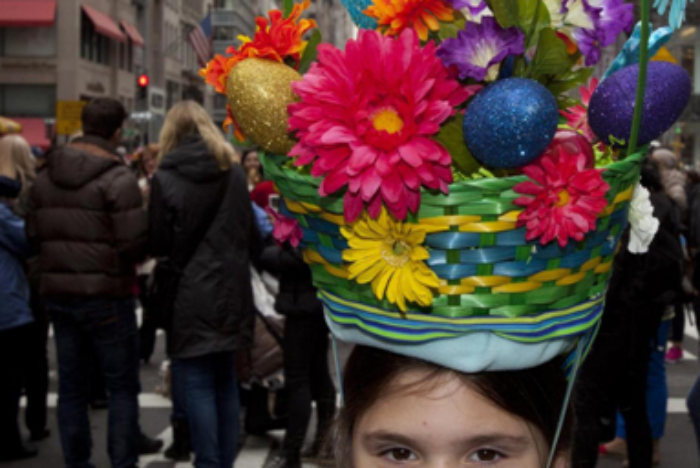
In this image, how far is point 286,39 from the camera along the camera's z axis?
6.35 ft

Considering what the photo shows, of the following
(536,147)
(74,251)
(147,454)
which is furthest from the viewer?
(147,454)

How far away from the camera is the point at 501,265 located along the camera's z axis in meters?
1.68

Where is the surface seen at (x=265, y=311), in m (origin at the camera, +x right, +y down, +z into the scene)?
(-0.57, 0.54, 8.39)

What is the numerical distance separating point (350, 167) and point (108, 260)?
5.10 m

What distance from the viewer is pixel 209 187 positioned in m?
6.67

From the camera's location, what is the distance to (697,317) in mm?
6700

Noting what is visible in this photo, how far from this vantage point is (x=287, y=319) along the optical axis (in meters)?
7.62

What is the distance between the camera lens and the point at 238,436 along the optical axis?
790 centimetres

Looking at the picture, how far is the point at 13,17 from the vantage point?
50.3m

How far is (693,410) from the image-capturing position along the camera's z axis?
666cm

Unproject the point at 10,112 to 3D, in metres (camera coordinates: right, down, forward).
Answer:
(-14.16, -5.14, 51.57)

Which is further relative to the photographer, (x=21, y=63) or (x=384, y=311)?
(x=21, y=63)

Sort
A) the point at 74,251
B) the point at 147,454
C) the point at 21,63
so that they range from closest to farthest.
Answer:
the point at 74,251, the point at 147,454, the point at 21,63

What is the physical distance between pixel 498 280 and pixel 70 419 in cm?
549

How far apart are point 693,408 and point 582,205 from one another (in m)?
5.38

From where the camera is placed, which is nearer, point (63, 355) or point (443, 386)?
point (443, 386)

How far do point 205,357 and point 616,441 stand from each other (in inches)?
128

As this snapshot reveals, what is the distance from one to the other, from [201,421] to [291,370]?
95cm

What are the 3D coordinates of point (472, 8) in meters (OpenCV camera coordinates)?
(0.18, -0.34, 1.77)

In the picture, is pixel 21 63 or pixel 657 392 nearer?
pixel 657 392

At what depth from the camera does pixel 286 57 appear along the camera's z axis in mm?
1946

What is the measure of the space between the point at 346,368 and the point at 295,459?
19.6ft
